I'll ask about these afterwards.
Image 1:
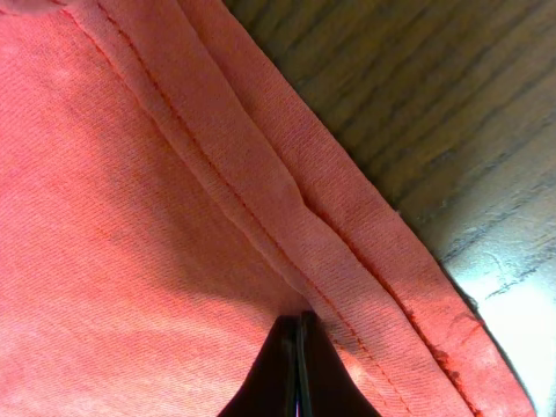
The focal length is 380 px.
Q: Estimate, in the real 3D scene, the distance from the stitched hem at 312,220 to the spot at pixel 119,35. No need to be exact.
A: 2 inches
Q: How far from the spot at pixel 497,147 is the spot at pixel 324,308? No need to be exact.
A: 2 inches
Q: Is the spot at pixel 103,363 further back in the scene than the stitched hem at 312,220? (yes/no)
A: Yes
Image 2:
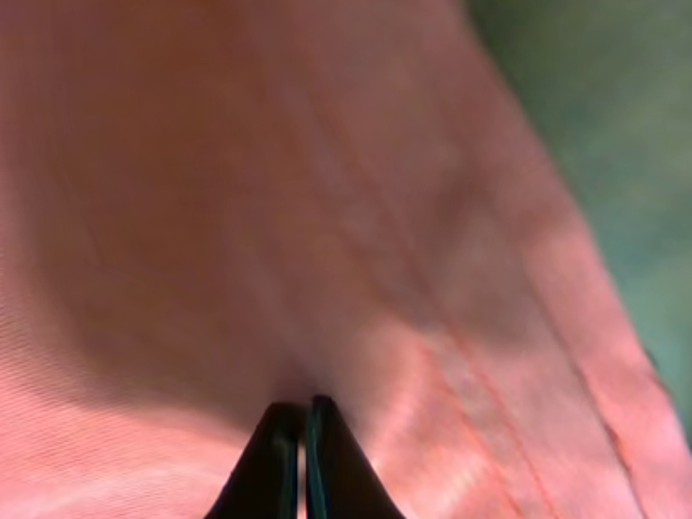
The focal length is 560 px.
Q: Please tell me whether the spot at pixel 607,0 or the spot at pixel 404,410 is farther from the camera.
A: The spot at pixel 404,410
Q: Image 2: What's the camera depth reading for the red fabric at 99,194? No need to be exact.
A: 3 inches
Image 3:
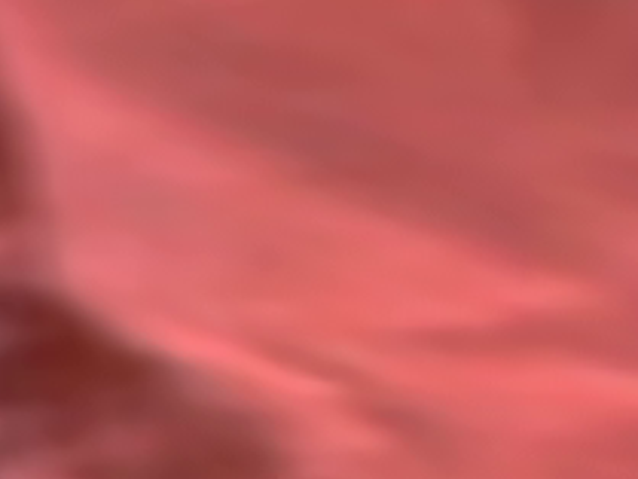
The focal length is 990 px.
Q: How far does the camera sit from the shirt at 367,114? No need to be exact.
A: 7 inches
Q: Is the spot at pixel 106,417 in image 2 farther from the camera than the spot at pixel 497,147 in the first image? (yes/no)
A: Yes
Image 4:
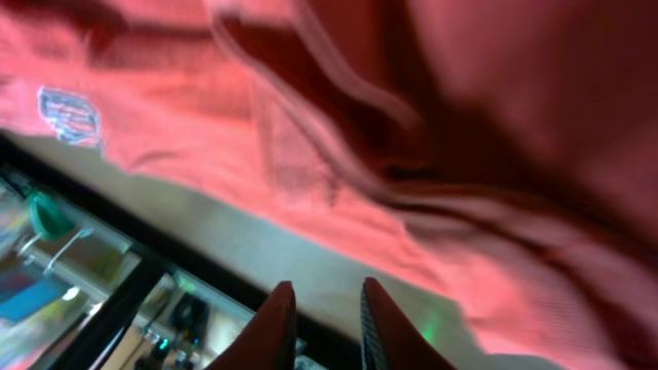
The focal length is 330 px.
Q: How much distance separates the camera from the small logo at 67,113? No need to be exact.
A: 6 inches
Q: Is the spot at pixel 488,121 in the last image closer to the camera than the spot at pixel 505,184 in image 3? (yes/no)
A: Yes
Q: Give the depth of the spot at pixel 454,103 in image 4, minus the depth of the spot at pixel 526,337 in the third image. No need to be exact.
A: -5 inches
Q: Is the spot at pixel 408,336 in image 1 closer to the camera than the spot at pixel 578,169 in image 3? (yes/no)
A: Yes
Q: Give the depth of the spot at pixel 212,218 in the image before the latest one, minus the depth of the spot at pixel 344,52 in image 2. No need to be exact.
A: 5 inches
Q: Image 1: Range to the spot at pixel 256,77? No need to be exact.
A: 3 inches
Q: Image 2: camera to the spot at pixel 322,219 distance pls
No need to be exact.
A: 3 inches
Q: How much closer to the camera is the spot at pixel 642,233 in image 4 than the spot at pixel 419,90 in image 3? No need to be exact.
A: 4 inches
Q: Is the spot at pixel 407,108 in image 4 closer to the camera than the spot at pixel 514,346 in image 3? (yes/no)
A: Yes
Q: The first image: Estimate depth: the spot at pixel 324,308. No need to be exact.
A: 4 inches
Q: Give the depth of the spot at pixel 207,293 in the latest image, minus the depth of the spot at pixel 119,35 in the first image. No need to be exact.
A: 9 inches
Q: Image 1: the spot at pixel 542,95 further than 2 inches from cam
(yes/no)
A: Yes
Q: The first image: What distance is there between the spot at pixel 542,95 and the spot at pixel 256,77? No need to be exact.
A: 2 inches
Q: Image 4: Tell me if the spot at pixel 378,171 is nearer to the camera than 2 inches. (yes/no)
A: No
